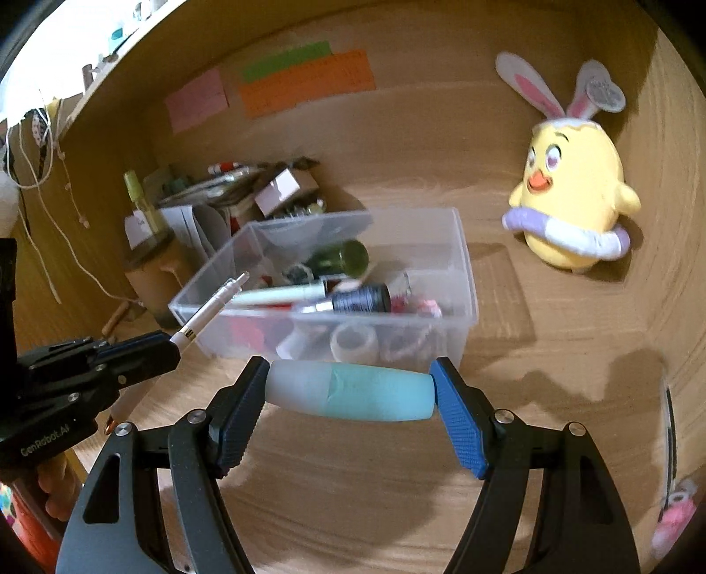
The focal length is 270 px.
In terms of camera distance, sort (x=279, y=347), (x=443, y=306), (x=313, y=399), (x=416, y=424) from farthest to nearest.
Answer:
(x=443, y=306), (x=279, y=347), (x=416, y=424), (x=313, y=399)

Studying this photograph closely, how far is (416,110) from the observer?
0.986 ft

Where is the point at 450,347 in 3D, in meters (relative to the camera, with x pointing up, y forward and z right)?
(-0.036, 0.167, 0.067)

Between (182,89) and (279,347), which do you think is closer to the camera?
(279,347)

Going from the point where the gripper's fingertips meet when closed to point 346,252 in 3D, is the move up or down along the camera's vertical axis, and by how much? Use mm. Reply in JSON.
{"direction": "up", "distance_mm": 77}

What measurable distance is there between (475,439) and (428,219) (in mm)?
242

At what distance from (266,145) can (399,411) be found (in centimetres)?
43.0

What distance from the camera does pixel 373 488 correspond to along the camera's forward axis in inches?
5.67

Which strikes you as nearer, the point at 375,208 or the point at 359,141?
the point at 359,141

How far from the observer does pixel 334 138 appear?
355 millimetres

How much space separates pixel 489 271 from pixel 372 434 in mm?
221

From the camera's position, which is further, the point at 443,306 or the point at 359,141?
the point at 359,141

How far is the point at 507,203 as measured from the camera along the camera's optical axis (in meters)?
0.346

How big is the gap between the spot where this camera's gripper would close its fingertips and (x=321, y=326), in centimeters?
5.5

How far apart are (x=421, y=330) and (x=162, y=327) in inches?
13.65

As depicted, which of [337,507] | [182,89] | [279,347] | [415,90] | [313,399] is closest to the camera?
[313,399]

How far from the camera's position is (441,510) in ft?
0.398

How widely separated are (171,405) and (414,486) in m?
0.240

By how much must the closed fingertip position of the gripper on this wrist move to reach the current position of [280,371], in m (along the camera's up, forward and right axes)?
(0.004, -0.023, -0.029)

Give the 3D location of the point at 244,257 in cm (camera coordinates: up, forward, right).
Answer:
(4.4, 32.2, -12.9)

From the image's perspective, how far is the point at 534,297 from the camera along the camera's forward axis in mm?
237

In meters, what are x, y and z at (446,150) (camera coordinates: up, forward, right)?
(0.199, 0.326, 0.137)

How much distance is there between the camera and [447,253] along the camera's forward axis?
0.946 feet

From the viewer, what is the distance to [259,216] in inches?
15.52

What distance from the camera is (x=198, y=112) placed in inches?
13.95

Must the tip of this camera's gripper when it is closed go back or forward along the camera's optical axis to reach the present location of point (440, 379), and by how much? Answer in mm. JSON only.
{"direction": "back", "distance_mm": 28}

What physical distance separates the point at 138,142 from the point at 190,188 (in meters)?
0.231
